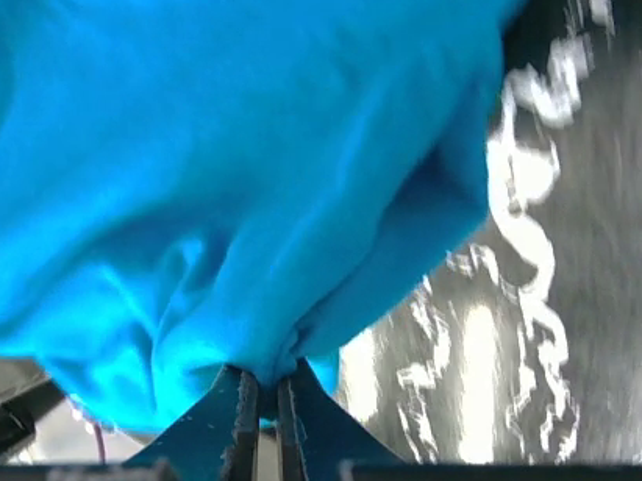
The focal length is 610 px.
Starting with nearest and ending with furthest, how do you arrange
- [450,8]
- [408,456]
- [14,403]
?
1. [408,456]
2. [450,8]
3. [14,403]

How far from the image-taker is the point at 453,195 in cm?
18.6

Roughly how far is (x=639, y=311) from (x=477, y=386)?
0.291ft

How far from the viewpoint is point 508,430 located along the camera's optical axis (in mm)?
294

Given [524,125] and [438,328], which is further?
[438,328]

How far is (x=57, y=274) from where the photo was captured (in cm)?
18.7

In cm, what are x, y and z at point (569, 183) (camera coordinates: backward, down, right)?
(-21.5, -1.9, 8.4)

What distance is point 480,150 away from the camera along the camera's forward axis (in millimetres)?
186

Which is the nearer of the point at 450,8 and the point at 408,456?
the point at 408,456

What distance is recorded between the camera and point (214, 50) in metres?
0.188

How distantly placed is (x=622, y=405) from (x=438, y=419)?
0.096 m

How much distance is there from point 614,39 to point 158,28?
13.6 centimetres

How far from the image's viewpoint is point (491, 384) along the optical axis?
28.5 centimetres

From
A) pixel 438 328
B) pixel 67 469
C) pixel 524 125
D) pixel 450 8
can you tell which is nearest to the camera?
pixel 67 469

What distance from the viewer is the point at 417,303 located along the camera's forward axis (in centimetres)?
28.5

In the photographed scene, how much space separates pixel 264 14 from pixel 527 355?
0.175 m

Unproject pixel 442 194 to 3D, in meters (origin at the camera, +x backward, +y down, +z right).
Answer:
(-0.185, -0.013, 0.036)

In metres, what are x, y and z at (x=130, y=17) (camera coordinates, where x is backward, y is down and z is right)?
(-0.194, -0.071, -0.061)

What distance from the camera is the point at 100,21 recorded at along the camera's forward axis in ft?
0.642

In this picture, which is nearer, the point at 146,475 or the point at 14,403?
the point at 146,475

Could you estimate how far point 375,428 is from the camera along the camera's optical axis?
0.090 m

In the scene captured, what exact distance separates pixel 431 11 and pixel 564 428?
19.3 centimetres
